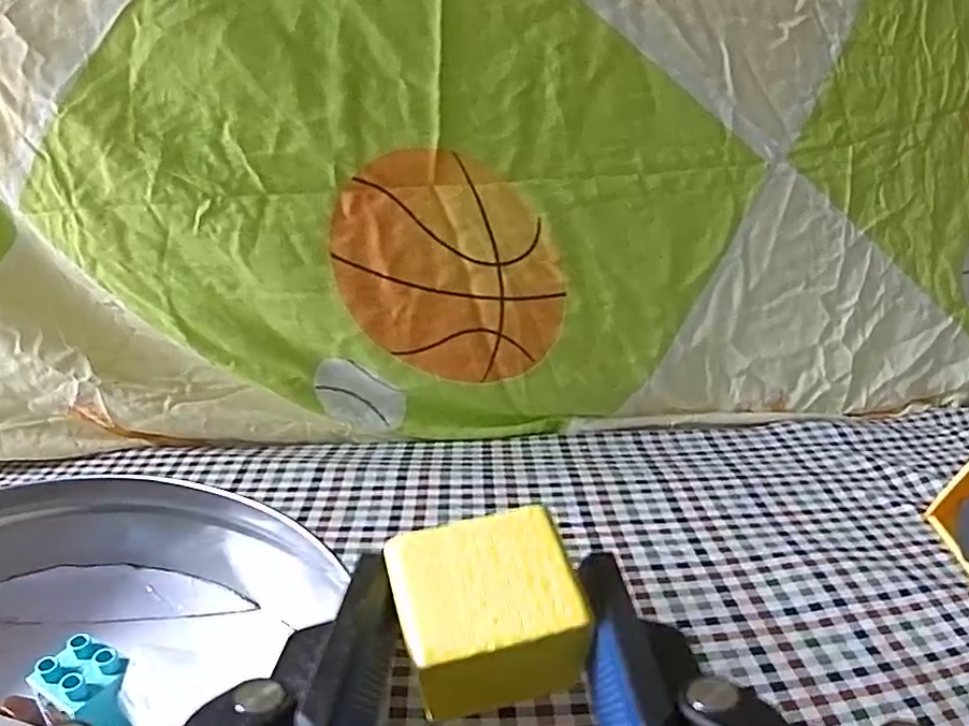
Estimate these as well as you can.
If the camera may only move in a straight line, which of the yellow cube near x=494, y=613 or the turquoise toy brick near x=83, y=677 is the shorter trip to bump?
the yellow cube

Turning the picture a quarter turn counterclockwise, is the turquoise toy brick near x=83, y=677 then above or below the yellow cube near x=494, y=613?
below

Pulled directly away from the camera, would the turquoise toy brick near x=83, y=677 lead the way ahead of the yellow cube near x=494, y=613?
yes

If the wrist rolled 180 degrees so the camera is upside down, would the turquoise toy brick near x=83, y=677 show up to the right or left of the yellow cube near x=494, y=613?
right

